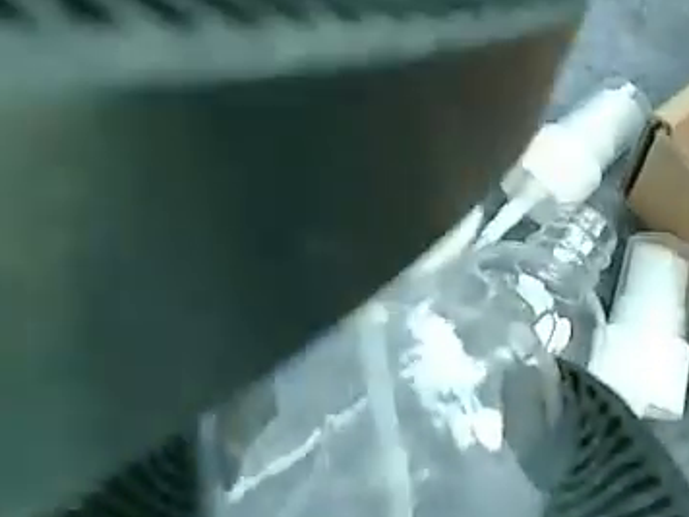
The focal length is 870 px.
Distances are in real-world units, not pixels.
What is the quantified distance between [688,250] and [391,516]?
138 millimetres

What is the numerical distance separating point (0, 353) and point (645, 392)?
177 mm

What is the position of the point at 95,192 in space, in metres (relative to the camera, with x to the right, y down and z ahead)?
(-0.011, -0.003, 0.040)

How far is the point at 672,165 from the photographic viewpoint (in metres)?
0.20

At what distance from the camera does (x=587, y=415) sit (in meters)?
0.11

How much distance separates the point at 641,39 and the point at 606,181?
5.1 cm

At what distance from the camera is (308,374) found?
0.328 feet

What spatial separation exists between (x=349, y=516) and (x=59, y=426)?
0.06 m

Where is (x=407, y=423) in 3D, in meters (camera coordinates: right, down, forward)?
(0.007, 0.018, 0.099)

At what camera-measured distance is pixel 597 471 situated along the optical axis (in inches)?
3.85

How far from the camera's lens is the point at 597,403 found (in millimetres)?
108

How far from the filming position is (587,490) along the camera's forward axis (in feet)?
0.32

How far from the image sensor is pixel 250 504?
0.326 ft

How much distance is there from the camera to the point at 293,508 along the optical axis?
9.9cm

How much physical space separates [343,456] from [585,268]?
0.404 ft

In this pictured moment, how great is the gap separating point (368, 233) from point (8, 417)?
0.02m

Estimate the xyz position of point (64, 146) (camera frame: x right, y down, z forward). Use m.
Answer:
(-0.012, -0.005, 0.038)

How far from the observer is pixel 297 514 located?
0.10 metres
